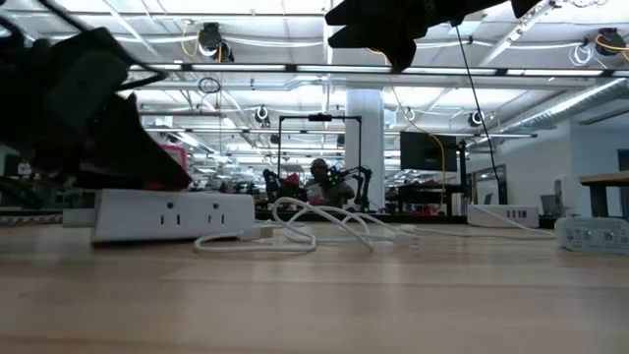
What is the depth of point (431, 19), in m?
0.334
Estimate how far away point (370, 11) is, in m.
0.311
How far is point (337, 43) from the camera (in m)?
0.370
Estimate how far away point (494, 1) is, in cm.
33.5
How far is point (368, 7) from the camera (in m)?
0.312
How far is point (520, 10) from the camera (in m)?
0.343
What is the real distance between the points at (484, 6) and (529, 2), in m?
0.042
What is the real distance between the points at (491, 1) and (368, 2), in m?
0.134
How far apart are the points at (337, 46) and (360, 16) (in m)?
0.062
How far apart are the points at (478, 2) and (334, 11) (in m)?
0.148
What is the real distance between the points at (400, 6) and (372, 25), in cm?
8.1
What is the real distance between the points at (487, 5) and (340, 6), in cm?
15.9
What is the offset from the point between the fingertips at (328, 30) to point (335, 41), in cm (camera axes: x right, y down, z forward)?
0.9, 0.4, 1.9
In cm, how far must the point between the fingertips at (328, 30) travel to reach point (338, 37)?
2.2
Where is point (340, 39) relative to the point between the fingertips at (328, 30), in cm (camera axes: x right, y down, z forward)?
1.4, 0.2, 1.8
